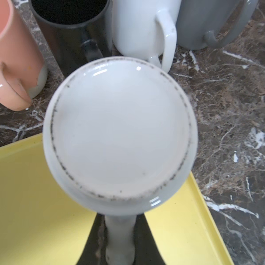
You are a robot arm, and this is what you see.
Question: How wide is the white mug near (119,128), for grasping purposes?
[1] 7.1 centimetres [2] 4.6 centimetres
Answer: [1]

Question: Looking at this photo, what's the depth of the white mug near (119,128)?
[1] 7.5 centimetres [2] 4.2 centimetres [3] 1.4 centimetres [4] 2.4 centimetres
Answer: [1]

